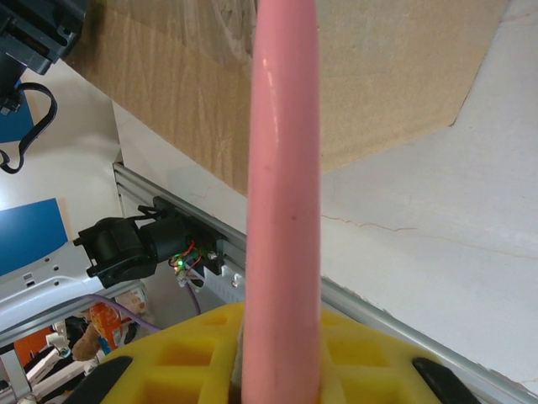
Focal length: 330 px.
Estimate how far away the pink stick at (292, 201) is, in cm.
5.7
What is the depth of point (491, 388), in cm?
23.1
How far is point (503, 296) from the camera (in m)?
0.21
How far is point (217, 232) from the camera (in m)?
0.46
